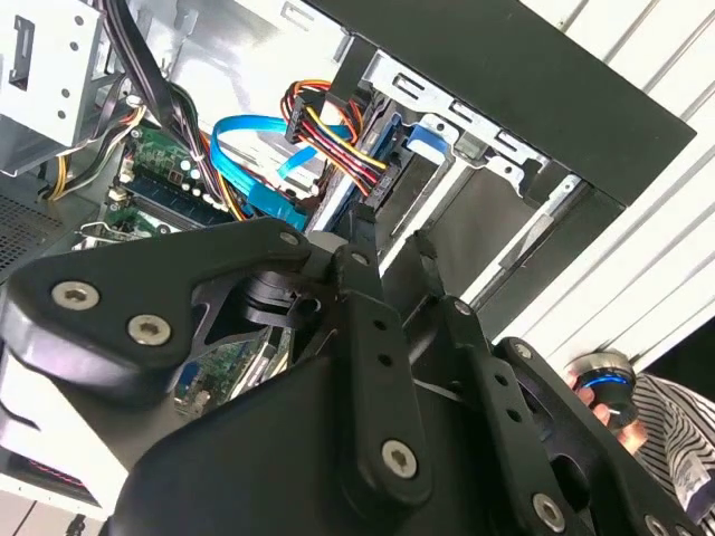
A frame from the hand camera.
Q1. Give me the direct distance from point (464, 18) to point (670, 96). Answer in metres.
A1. 0.262

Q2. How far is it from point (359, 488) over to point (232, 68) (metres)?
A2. 0.332

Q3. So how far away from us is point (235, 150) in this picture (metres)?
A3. 0.337

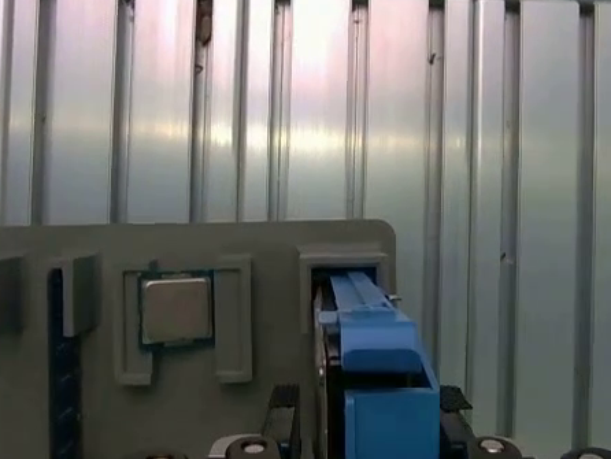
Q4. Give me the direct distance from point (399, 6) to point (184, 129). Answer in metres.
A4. 0.128

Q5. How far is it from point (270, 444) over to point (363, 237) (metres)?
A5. 0.163

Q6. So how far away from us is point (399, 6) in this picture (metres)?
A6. 0.273

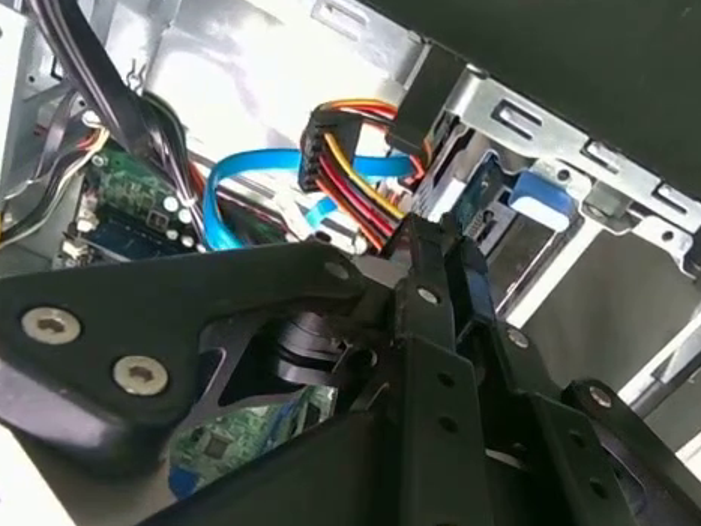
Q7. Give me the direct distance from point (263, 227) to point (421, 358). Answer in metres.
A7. 0.212

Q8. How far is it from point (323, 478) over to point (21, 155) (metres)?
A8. 0.232

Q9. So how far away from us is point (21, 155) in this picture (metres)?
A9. 0.254

